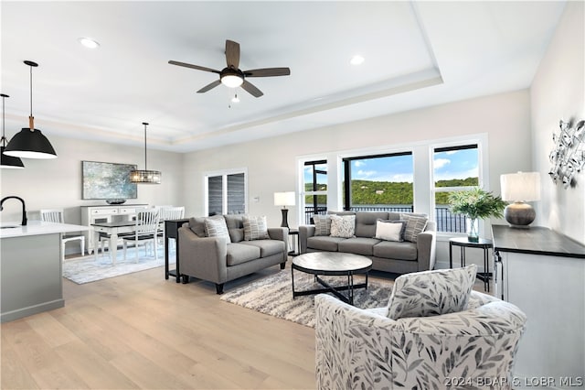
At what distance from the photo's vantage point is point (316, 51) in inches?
119

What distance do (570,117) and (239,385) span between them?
9.97 ft

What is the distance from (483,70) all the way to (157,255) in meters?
6.19

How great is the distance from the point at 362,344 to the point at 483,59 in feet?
10.6

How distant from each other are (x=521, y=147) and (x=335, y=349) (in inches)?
159

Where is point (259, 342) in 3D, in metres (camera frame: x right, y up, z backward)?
(-0.28, -1.25, -2.33)

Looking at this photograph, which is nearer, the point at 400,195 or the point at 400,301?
the point at 400,301

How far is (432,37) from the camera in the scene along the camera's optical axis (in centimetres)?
254

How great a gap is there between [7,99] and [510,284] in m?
6.62

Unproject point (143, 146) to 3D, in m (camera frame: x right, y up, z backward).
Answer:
(-4.02, 1.29, -7.42)

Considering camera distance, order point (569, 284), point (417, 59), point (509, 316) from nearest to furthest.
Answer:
point (509, 316) → point (569, 284) → point (417, 59)

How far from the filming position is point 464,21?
231 cm

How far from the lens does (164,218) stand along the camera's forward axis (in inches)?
219

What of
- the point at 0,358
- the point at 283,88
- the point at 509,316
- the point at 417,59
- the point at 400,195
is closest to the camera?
the point at 509,316

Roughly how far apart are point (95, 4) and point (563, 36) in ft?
12.4

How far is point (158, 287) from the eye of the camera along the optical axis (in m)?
3.77

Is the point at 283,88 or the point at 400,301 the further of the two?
the point at 283,88

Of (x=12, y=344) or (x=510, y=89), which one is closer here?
(x=12, y=344)

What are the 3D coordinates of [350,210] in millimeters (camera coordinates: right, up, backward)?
(1178, -306, -5602)

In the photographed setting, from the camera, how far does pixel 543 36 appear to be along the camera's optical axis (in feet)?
8.26

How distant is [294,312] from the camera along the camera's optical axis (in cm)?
288

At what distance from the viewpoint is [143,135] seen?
21.8 feet

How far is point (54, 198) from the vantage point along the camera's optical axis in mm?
5980
